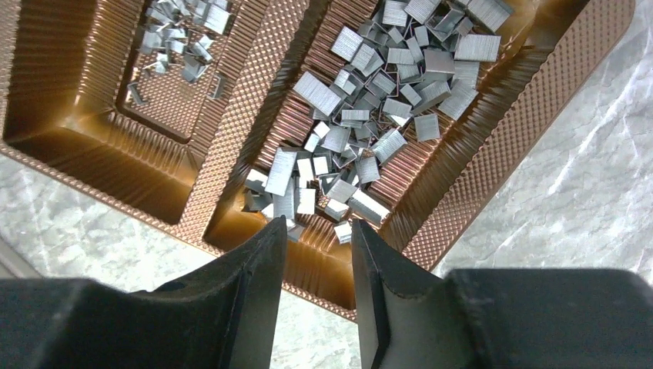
1. Exercise: find the lateral displacement from the fingertips to the brown tray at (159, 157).
a) right 10.3 cm
b) left 10.3 cm
b
2. How far is it, along the gripper's heading, from the fingertips to the brown tray?
a) 3.0 cm
b) 14.0 cm
c) 6.5 cm
c
